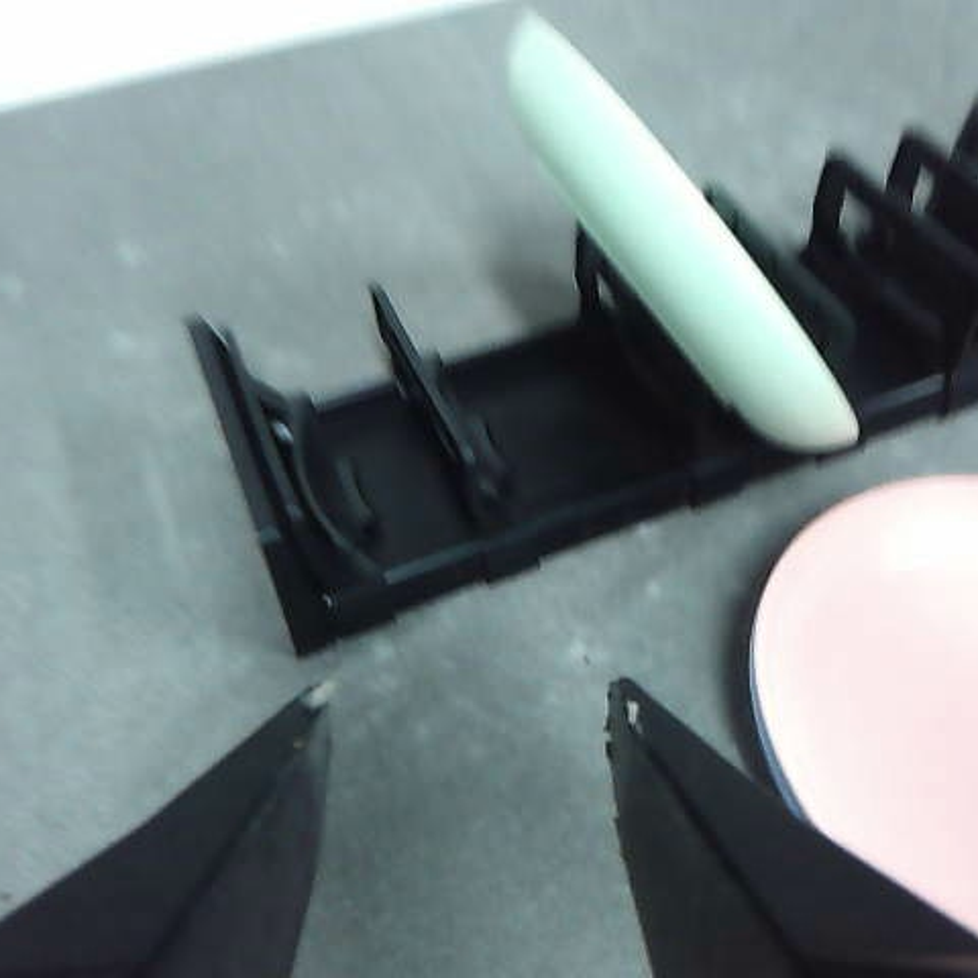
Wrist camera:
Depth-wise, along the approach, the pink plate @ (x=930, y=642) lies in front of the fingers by 0.208 m.
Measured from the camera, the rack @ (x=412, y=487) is 0.408 m away.
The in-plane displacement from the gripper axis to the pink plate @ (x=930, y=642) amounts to 0.174 m to the right and 0.108 m down.
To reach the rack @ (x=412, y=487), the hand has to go left.
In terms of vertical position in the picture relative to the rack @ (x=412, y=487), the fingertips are further down.
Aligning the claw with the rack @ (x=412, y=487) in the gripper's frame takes 0.027 m to the left and 0.071 m down.
